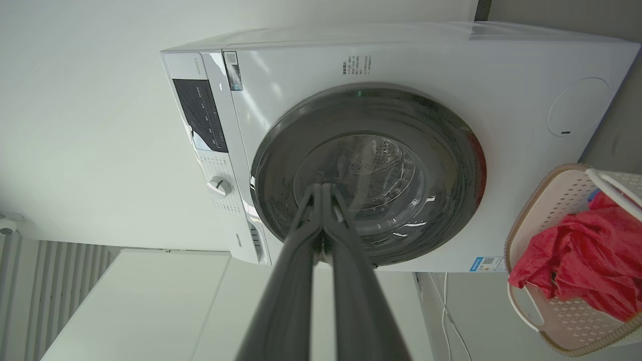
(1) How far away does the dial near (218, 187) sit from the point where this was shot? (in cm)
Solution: 59.0cm.
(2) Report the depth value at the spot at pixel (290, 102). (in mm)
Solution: 460mm.
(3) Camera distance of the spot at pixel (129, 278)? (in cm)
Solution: 141.5cm.
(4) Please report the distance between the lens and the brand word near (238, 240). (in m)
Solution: 0.726m.
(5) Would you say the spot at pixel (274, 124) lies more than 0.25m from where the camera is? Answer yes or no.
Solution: Yes.
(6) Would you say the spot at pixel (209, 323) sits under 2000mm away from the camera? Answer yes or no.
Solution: Yes.
